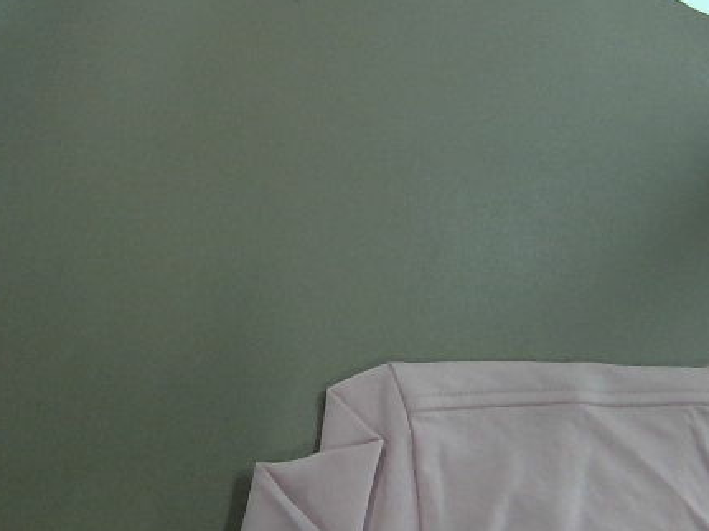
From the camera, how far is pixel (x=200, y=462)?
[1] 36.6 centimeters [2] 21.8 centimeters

[2]

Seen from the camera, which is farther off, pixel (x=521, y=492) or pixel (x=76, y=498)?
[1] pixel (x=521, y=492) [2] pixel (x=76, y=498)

[1]

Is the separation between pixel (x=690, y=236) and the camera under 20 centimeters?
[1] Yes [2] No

[2]

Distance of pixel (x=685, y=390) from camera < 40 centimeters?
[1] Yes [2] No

[1]

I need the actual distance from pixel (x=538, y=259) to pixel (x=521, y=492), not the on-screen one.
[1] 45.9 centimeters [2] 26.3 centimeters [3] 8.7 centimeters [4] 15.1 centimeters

[3]

